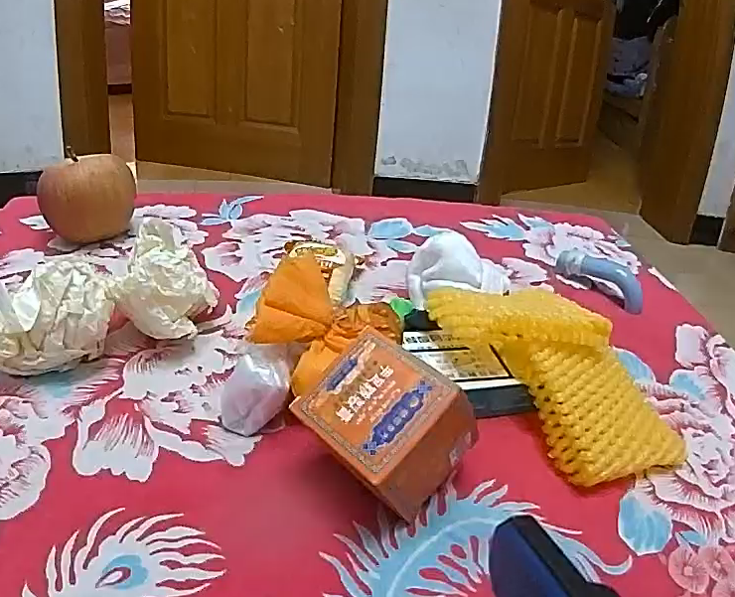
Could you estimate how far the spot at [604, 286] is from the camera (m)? 0.436
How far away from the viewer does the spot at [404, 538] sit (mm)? 216
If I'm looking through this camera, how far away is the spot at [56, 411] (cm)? 24.5
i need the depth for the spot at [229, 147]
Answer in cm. 214.8
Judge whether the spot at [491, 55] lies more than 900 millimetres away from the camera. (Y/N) Y.
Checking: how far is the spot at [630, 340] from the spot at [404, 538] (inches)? 9.1
